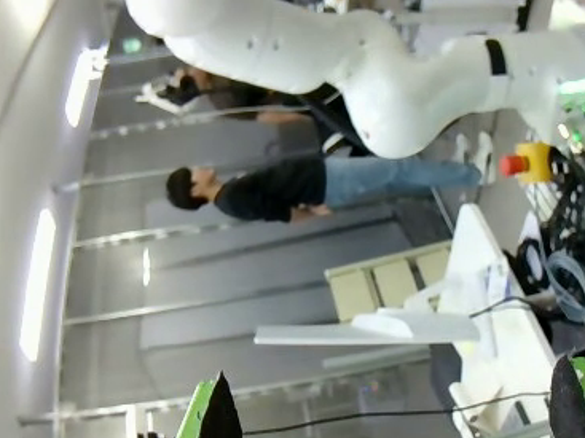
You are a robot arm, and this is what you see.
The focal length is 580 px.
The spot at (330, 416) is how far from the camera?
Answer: approximately 293 centimeters
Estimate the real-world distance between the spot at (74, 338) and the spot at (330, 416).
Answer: approximately 152 centimeters
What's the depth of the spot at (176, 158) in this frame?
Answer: approximately 424 centimeters
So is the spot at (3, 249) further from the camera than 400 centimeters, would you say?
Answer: no
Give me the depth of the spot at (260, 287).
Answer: approximately 356 centimeters
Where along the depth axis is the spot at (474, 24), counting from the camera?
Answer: approximately 242 centimeters
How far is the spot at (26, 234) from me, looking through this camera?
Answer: approximately 297 centimeters
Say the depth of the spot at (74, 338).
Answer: approximately 318 centimeters
